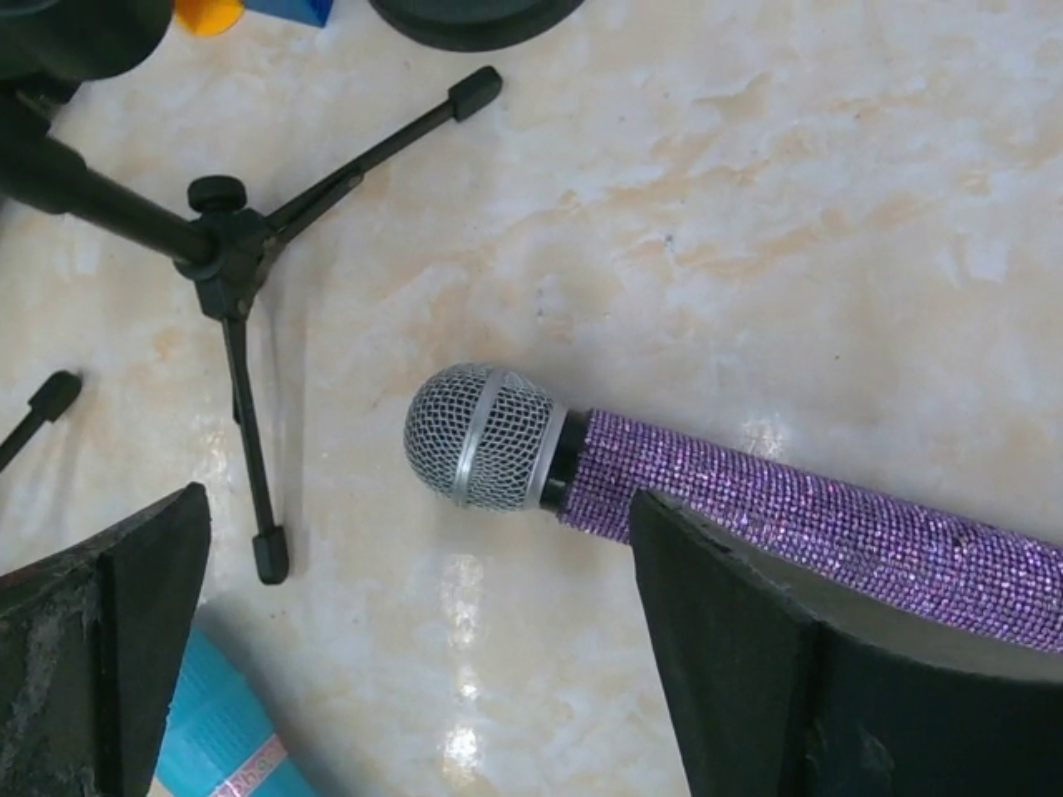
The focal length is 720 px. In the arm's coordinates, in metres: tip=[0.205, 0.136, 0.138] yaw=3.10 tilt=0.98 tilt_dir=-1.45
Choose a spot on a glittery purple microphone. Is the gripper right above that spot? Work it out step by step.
Glittery purple microphone: pixel (507, 452)
Where the gripper would land: (478, 492)
Error right in the picture ≈ 0.008 m
Error up in the picture ≈ 0.012 m
Picture right, in the arm's axes = (cos(yaw), sin(yaw)) = (cos(3.10), sin(3.10)) = (-0.999, 0.042)
Picture up, in the arm's axes = (-sin(yaw), cos(yaw)) = (-0.042, -0.999)
Move = error right × picture right + error up × picture up = 0.008 × (-0.999, 0.042) + 0.012 × (-0.042, -0.999) = (-0.008, -0.012) m
Goal = tip + move = (0.205, 0.136) + (-0.008, -0.012) = (0.197, 0.124) m
Length of the move = √((-0.008)² + (-0.012)²) = 0.014 m
Lined up (within 0.02 m)? 0.014 < 0.02, so yes
